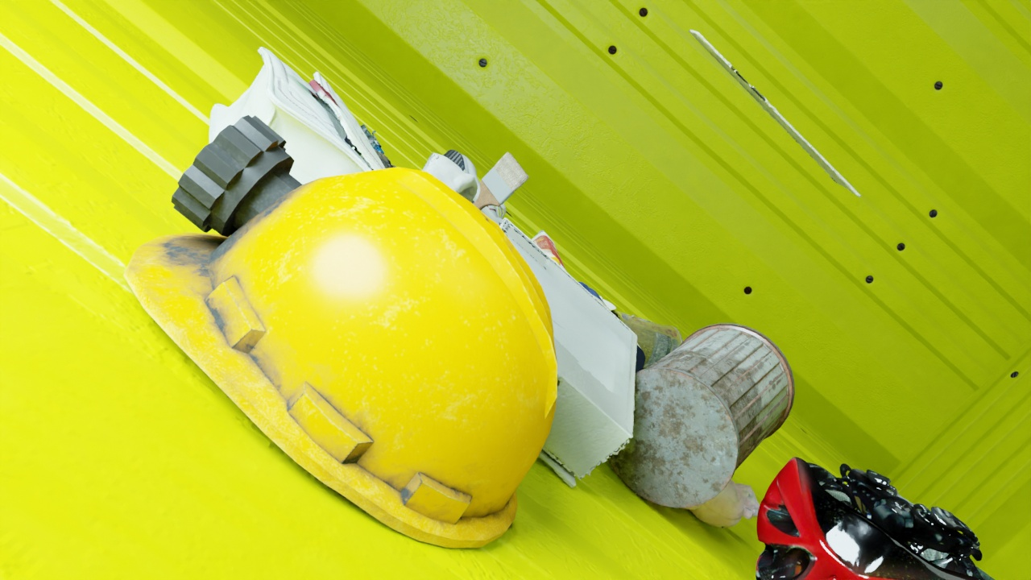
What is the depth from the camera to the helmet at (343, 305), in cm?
41.3
